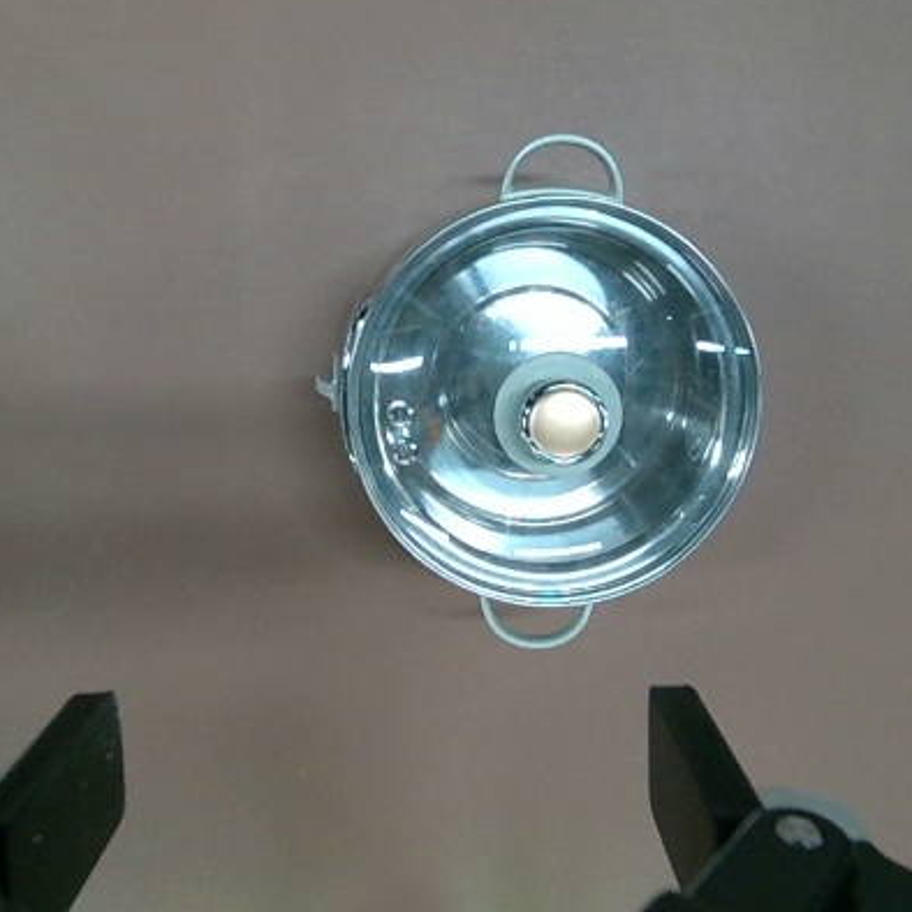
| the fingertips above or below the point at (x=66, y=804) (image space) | above |
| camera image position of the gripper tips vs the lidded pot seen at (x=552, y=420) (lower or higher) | lower |
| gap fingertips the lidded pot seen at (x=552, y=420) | 31.4 cm |
